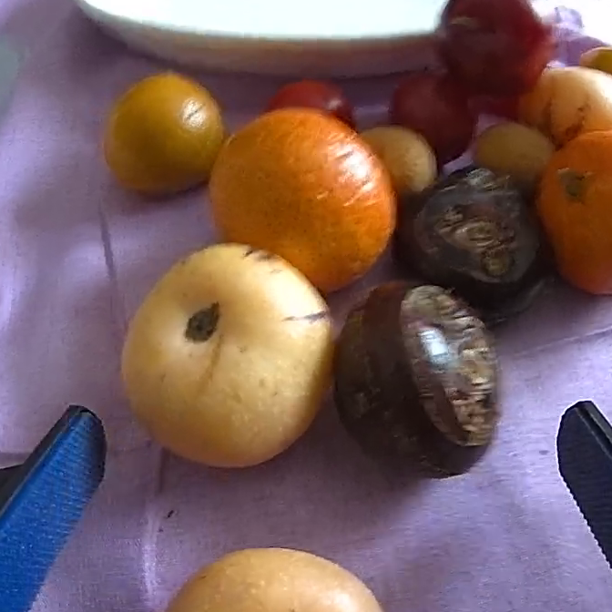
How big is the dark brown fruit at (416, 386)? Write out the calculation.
Physical span ≈ 3.8 cm
Opposite edges: (416, 284), (416, 472)
Span in pixels = 472 − 284 = 188 px
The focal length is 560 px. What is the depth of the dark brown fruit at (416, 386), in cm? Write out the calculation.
Distance from the camera = focal length × physical span ÷ span in pixels = 560 × 3.8 ÷ 188 = 11.3 cm
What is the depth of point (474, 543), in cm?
11.1
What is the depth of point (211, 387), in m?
0.098
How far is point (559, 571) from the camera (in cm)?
10.6
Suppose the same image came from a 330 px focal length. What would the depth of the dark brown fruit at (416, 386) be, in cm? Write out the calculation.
Distance from the camera = focal length × physical span ÷ span in pixels = 330 × 3.8 ÷ 188 = 6.7 cm
